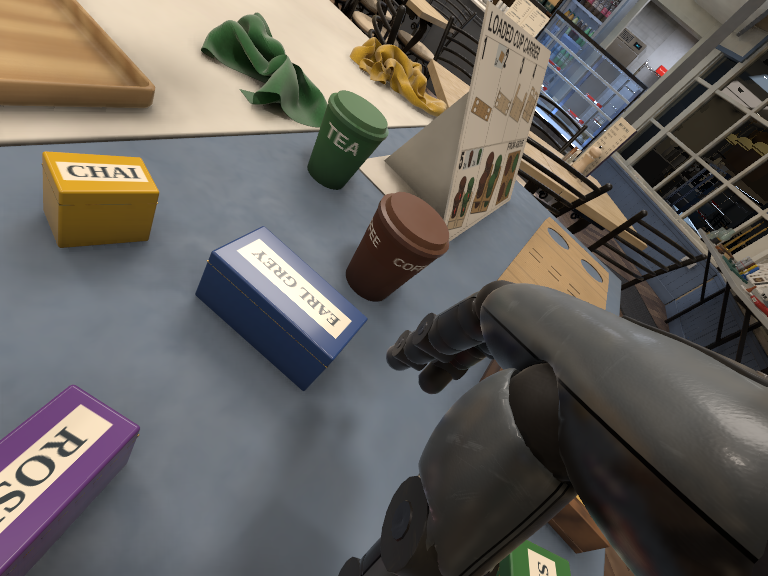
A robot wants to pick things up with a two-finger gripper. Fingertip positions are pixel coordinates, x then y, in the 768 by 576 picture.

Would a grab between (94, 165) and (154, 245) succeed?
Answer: Yes

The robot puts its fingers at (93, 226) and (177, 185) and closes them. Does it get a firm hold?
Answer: No

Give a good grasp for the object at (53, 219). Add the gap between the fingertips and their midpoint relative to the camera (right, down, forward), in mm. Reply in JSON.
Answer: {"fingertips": [[28, 212], [161, 204]], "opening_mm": 82, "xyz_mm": [-209, -59, 283]}

